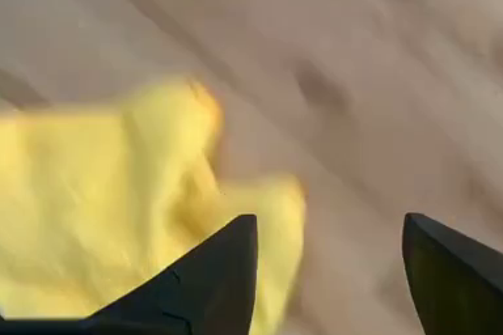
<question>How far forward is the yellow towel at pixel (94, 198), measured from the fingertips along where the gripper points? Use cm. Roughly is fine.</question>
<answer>10</answer>
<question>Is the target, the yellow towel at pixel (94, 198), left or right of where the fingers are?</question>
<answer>left</answer>
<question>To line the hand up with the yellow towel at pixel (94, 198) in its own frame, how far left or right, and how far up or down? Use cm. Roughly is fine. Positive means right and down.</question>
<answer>[-12, 4]</answer>
